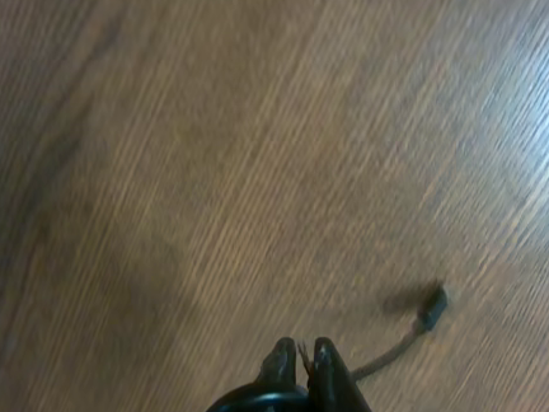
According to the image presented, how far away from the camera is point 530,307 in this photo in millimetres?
163

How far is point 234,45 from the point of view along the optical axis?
17.3cm

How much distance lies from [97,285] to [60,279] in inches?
0.73

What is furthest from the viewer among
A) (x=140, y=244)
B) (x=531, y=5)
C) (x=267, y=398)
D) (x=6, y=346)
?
(x=6, y=346)

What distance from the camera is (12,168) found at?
0.655 ft

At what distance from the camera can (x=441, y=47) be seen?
15.7 cm

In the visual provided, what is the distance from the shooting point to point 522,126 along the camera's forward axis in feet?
0.507

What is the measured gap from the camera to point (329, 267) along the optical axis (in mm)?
177

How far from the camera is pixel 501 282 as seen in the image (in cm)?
16.4

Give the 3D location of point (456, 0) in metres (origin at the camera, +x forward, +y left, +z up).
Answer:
(0.154, -0.071, 0.080)

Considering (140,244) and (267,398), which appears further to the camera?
(140,244)

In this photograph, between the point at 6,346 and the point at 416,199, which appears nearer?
the point at 416,199

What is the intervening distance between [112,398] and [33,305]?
58 millimetres

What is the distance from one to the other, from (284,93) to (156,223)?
0.080m

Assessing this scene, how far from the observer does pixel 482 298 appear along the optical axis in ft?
0.544

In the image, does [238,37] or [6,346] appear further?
[6,346]

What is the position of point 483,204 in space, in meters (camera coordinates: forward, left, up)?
(0.161, -0.085, 0.001)

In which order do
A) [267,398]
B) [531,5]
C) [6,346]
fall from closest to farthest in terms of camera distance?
[267,398] < [531,5] < [6,346]

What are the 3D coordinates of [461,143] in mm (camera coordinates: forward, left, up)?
(160, -76, 25)

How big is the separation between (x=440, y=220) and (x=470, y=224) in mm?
12

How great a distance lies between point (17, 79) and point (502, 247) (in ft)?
0.732

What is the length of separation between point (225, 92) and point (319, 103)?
0.040 metres

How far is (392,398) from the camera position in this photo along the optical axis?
0.179 metres
